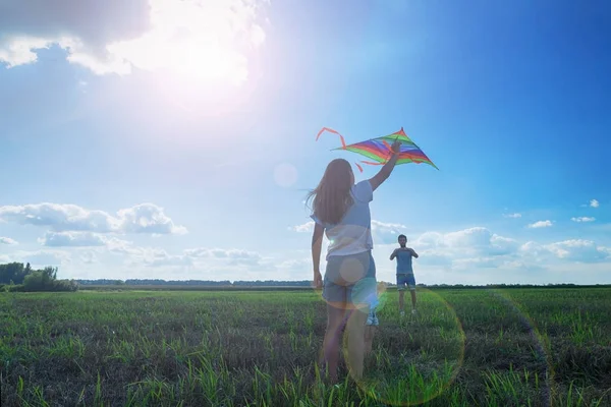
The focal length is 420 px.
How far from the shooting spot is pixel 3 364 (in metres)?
4.78

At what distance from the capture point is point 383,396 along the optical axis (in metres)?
3.31

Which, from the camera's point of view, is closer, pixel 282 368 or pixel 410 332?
pixel 282 368

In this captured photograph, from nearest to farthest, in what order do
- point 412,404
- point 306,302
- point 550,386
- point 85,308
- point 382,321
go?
point 412,404, point 550,386, point 382,321, point 85,308, point 306,302

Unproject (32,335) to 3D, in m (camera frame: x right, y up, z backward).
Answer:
(-4.63, -2.23, -7.16)

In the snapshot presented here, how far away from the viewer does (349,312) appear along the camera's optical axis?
150 inches

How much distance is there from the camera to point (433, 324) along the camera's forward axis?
311 inches

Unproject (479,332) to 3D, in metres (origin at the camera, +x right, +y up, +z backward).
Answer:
(2.92, -2.17, -7.12)

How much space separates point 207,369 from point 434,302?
10.9 meters

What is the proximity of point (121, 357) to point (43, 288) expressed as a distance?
59993 millimetres

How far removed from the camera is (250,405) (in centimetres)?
324

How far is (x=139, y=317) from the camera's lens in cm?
910

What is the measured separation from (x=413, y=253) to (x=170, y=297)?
12.6 m

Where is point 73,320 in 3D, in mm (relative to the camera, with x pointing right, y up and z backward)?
(-5023, -2528, -9164)

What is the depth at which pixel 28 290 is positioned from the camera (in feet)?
175

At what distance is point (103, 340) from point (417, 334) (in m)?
4.74

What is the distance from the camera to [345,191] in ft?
12.8

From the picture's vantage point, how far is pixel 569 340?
582 cm

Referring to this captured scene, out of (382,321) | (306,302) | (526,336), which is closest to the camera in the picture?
(526,336)

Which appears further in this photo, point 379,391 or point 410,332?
point 410,332

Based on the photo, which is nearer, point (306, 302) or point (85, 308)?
point (85, 308)

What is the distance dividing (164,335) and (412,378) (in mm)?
4538

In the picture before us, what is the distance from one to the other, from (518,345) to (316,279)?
3405 mm
